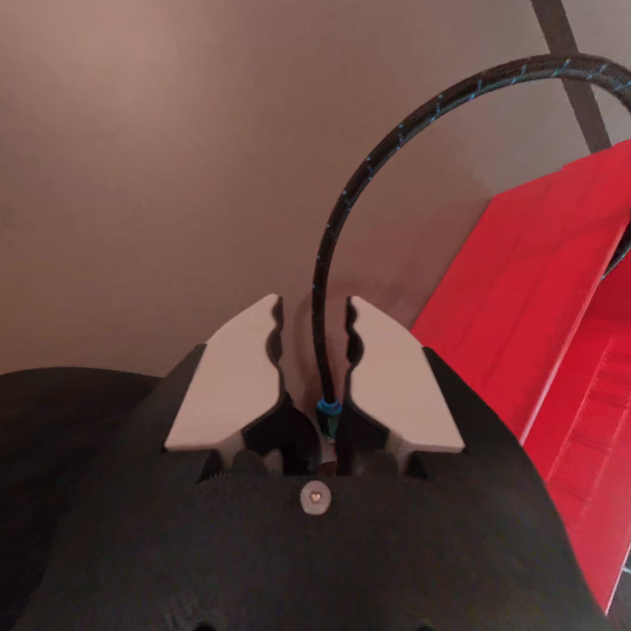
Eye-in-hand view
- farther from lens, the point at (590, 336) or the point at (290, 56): The point at (590, 336).
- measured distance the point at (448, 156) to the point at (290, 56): 0.140 meters.
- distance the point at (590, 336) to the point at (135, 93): 0.432 meters.
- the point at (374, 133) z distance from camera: 0.183 meters.
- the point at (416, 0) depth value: 0.186 meters.
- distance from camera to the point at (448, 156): 0.216 meters.
